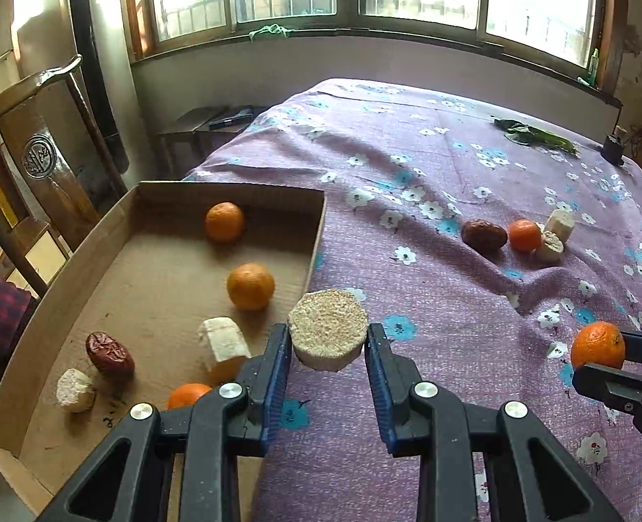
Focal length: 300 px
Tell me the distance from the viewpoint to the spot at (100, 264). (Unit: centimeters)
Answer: 23.1 cm
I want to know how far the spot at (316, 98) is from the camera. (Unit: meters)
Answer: 0.547 m
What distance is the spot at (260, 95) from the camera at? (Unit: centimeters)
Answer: 138.3 cm
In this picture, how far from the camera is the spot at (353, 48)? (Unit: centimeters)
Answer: 109.7 cm
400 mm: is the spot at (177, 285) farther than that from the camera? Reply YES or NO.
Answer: NO
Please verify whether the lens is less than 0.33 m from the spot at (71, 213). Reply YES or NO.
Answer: NO
